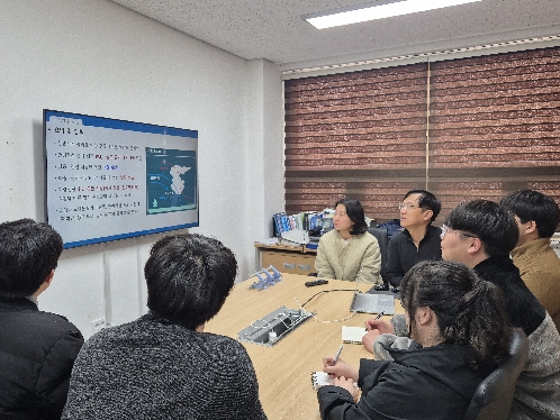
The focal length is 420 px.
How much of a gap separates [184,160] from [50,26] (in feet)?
4.39

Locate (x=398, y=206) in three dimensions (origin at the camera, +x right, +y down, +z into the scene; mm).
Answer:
(1177, -41, 4176)

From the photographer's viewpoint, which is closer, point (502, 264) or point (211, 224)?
point (502, 264)

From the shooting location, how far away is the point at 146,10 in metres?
2.91

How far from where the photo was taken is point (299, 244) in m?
4.06

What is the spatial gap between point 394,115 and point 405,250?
1.74 metres

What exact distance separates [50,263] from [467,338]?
4.24ft

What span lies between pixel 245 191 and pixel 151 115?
147 centimetres

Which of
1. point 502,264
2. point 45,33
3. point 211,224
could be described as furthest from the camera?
point 211,224

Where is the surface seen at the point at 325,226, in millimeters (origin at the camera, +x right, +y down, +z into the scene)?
(457, 162, 4223)

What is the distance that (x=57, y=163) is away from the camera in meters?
2.39

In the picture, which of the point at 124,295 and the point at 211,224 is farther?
the point at 211,224

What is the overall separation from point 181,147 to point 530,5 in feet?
9.07

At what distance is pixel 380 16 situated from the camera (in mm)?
3087

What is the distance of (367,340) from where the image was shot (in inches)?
66.5

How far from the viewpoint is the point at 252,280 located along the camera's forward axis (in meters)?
2.71

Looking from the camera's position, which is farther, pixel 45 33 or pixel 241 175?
pixel 241 175

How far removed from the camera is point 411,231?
2.94 m

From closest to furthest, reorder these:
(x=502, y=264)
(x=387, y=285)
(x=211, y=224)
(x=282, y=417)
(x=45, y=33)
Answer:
1. (x=282, y=417)
2. (x=502, y=264)
3. (x=45, y=33)
4. (x=387, y=285)
5. (x=211, y=224)

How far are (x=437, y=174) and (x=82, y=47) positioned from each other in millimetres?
3186

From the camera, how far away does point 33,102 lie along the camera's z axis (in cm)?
235

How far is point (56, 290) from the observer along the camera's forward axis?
2.52m

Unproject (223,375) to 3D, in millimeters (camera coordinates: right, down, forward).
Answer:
(-121, 351, 892)
